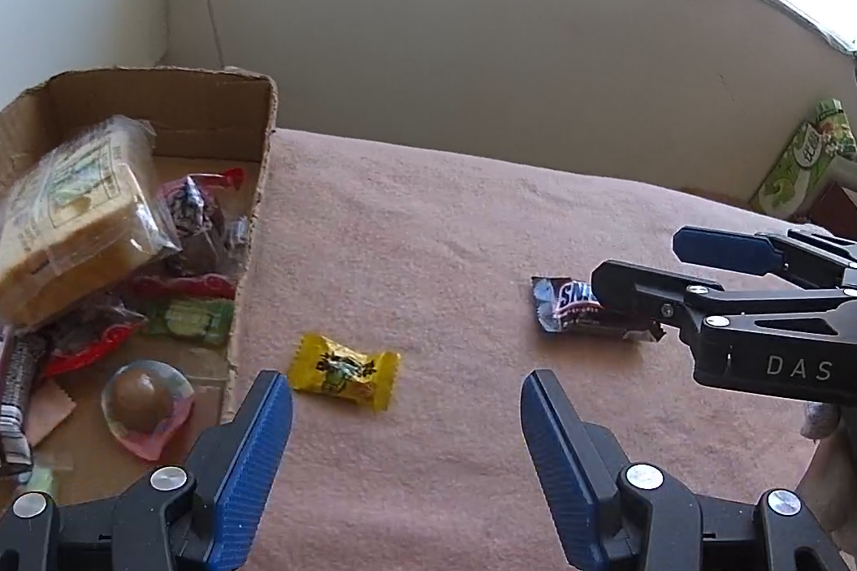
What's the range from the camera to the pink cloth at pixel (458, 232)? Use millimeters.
Roughly 305 millimeters from the viewpoint.
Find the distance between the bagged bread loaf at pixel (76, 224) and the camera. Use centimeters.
I'd estimate 16.5 centimeters.
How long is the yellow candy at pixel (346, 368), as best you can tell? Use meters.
It's about 0.048 meters long.
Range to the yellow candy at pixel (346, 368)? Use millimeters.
The yellow candy at pixel (346, 368) sits about 218 millimeters away.
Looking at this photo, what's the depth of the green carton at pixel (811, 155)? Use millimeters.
It's 758 millimeters away.
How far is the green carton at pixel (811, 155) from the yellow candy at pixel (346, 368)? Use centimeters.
My estimate is 103.5 centimeters.
